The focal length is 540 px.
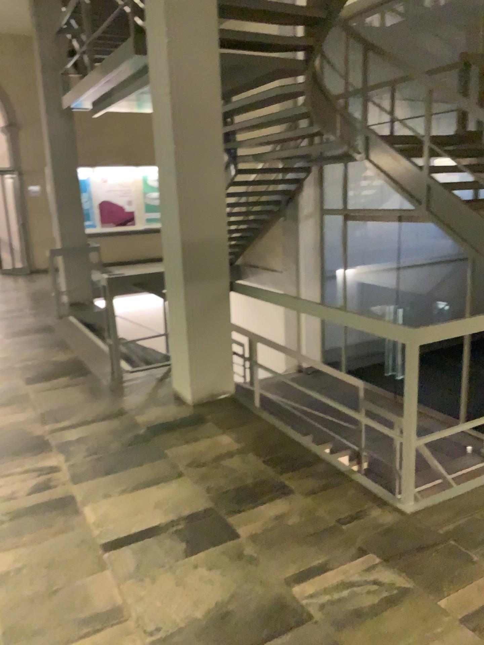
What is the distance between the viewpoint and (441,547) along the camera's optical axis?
2.32 meters

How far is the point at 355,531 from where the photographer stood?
245 cm

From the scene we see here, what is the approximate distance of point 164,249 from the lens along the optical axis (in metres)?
4.03

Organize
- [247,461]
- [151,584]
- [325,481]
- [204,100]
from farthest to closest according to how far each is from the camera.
[204,100]
[247,461]
[325,481]
[151,584]

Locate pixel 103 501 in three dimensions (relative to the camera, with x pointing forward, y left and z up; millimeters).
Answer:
(2773, 707, -956)

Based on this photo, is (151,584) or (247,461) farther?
(247,461)

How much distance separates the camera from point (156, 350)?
15.9 ft

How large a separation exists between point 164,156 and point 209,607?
284 centimetres

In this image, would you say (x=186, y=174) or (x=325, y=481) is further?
(x=186, y=174)

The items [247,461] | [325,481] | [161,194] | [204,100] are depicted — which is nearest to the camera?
[325,481]

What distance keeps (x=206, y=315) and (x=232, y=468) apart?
1242 millimetres

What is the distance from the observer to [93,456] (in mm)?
3275

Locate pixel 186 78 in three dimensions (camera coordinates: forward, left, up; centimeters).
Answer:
(359, 36, 158)

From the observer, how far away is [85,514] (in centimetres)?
267

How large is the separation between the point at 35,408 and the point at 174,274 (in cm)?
145

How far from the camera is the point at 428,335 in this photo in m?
2.57

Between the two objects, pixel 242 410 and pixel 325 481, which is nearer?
pixel 325 481

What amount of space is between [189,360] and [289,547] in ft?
6.10

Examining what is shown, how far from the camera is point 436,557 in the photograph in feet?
7.42

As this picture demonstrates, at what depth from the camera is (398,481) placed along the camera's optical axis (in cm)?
264

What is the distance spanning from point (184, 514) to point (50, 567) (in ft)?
2.10

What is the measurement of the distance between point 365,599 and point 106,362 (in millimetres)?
3222

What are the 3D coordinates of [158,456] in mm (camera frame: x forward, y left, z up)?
(3256, 495, -849)
